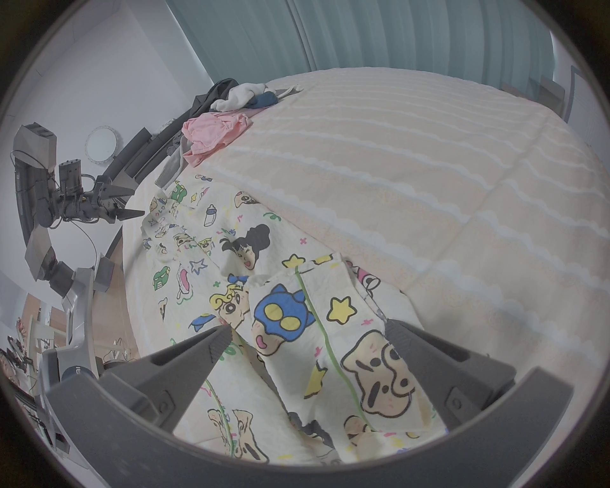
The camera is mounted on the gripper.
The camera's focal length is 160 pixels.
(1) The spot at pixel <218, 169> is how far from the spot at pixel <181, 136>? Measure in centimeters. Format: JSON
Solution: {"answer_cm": 50.8}
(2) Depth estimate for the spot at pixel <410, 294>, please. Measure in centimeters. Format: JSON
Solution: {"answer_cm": 11.9}
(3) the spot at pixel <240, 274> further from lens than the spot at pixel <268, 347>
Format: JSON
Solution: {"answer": true}
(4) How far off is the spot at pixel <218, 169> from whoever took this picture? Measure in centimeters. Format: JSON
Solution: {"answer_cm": 34.2}
